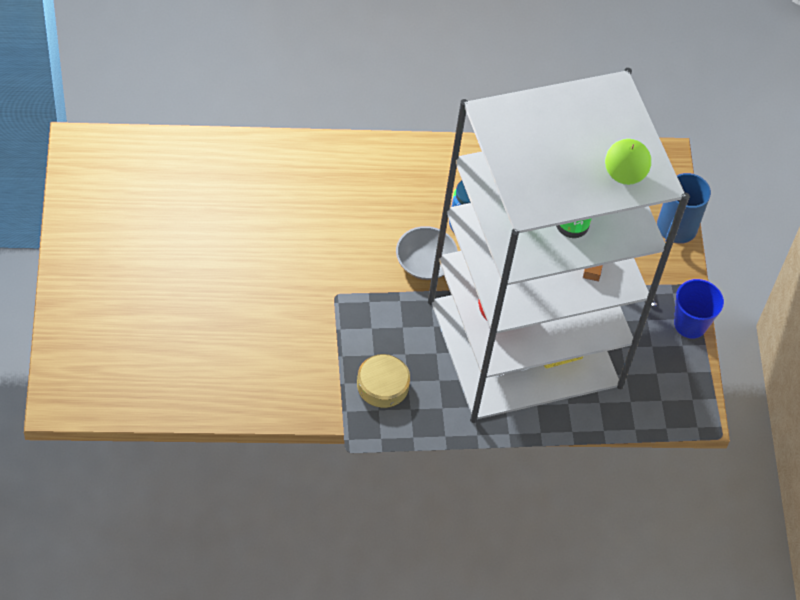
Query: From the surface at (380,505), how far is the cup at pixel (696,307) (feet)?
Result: 2.7
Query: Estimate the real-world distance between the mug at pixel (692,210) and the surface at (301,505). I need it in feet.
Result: 3.3
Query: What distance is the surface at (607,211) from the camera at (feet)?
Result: 9.0
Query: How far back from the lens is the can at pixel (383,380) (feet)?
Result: 10.3
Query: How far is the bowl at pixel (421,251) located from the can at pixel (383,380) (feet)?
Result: 0.9
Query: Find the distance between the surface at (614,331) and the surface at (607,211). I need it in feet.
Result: 1.4
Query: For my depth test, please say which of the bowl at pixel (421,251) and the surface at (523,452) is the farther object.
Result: surface at (523,452)
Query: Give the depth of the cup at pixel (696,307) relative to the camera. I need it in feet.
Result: 10.8
